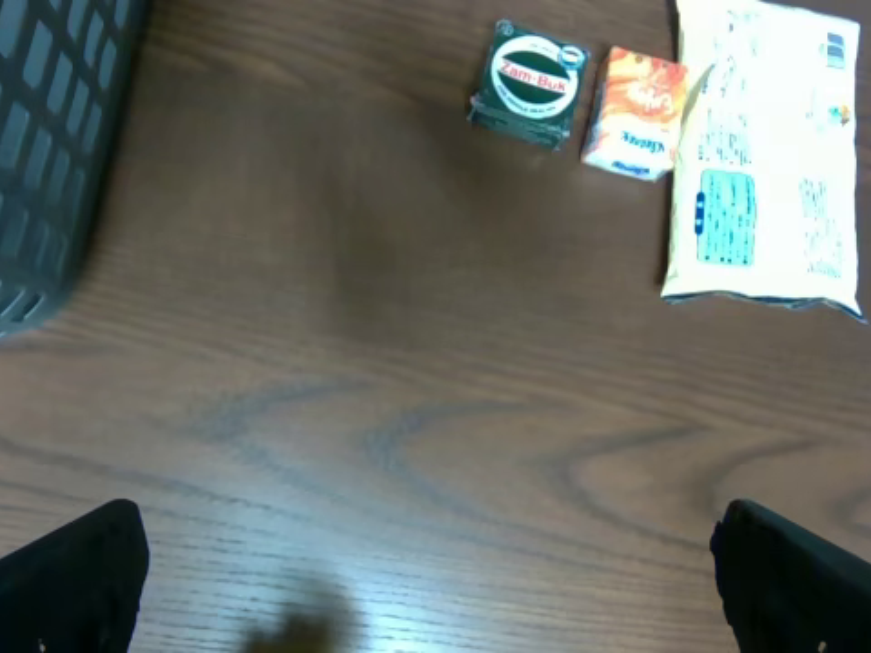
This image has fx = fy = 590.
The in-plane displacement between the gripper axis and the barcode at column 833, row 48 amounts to 26.4cm right and 6.9cm up.
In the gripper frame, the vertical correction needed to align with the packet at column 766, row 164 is 0.4cm up.
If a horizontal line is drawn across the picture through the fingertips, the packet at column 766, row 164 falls above it.
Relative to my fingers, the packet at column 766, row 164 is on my right.
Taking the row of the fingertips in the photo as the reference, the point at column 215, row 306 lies above it.
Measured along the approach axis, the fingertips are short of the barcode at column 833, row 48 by 34.8cm.
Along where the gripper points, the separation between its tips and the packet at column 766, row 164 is 30.1cm.
